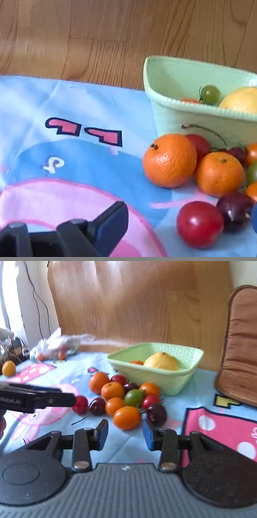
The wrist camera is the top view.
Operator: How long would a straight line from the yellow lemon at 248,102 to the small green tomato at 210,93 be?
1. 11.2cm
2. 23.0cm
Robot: 1
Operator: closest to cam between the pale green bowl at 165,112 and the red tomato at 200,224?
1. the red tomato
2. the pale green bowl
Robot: 1
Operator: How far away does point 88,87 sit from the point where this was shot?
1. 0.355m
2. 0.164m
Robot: 1
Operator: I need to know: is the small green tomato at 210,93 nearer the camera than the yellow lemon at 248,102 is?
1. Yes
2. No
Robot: 2
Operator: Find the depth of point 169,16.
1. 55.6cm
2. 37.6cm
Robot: 2
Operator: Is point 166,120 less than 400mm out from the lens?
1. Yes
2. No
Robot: 1
